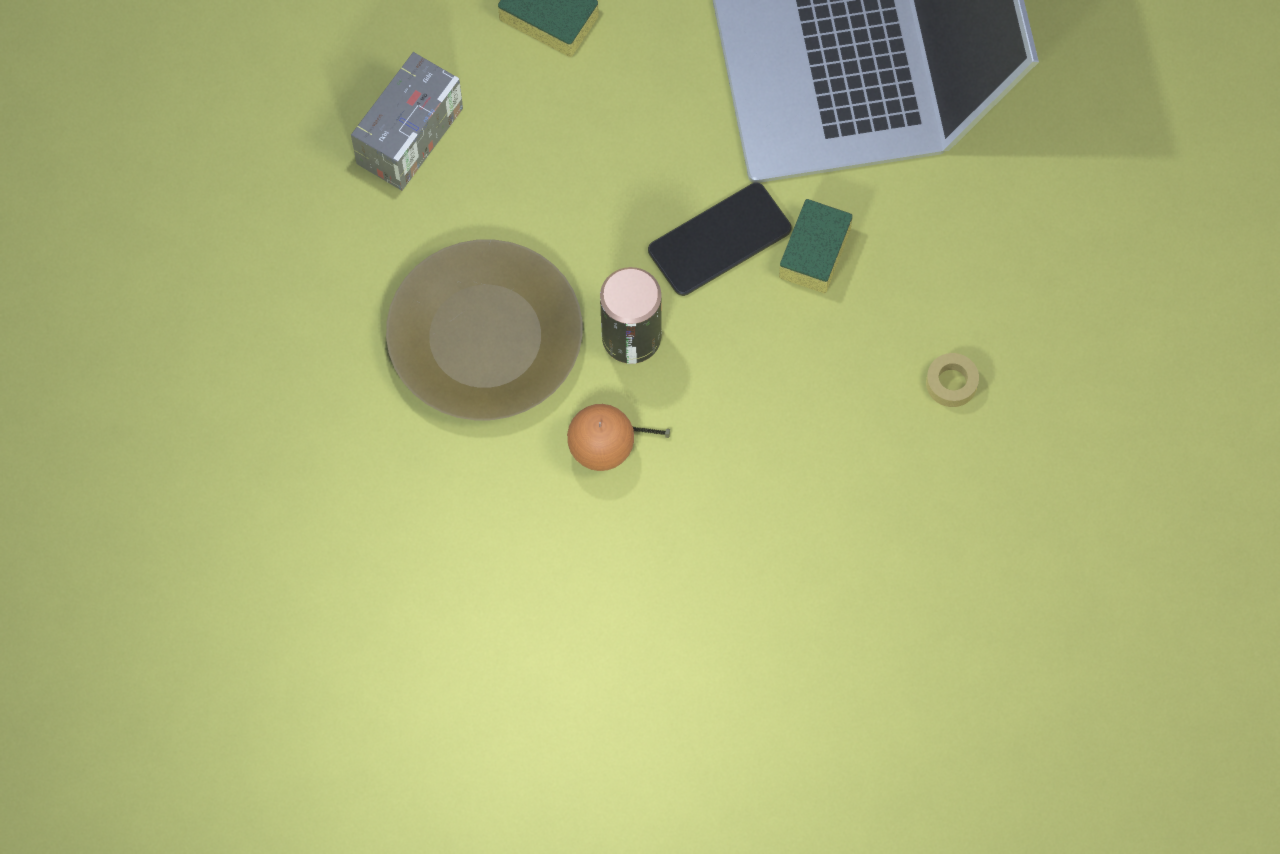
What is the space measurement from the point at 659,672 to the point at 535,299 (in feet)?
1.479

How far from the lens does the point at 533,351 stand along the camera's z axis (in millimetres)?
3520

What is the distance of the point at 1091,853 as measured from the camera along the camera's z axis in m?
3.317

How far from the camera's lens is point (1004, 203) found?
358.6 centimetres

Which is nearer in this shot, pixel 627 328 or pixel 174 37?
pixel 627 328

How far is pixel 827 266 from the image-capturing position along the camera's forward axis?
3.517 m

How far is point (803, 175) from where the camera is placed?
3597 millimetres

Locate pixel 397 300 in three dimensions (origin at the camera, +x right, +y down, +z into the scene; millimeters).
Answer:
(-268, -140, 3523)

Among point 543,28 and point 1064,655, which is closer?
point 1064,655

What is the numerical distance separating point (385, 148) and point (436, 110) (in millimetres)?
74

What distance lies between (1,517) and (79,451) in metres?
0.111

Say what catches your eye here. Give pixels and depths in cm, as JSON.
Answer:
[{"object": "plate", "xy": [484, 329], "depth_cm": 353.0}, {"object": "sponge", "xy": [815, 246], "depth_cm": 352.5}]

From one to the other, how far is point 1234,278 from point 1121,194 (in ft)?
0.521

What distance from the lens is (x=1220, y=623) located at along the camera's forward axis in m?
3.407

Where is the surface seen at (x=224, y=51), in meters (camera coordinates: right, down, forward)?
(-0.477, -0.431, 3.661)

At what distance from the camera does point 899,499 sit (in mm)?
3459

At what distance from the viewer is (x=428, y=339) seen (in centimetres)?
352.5
